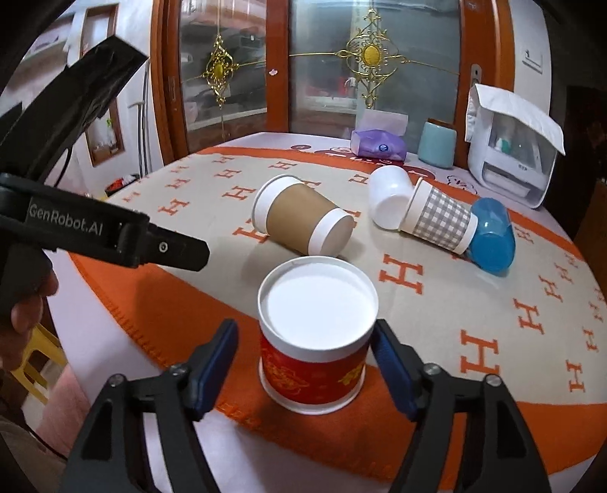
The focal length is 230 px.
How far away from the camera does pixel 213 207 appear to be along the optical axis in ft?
1.05

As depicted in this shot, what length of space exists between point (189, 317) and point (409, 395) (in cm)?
17.3

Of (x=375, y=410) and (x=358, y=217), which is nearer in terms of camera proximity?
(x=375, y=410)

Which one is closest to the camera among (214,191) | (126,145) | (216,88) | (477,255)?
(477,255)

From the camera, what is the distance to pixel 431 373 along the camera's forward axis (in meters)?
0.07

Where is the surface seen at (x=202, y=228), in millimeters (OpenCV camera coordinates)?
(-131, -43, 278)

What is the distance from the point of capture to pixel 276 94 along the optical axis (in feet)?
2.32

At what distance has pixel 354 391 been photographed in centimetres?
12.5

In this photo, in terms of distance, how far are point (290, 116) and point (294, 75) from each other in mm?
173

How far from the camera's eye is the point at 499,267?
201 mm

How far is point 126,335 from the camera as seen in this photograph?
0.503ft

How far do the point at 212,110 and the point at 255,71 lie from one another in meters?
0.38

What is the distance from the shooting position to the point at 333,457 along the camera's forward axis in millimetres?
99

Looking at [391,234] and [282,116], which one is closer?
[391,234]

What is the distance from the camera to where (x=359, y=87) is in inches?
23.89

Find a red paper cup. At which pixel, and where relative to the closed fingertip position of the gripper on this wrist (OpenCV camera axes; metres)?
(314, 348), offset (0.003, -0.004, -0.048)

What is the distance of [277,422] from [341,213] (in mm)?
170

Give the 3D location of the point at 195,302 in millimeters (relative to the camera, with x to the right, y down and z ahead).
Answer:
(-96, 37, 187)
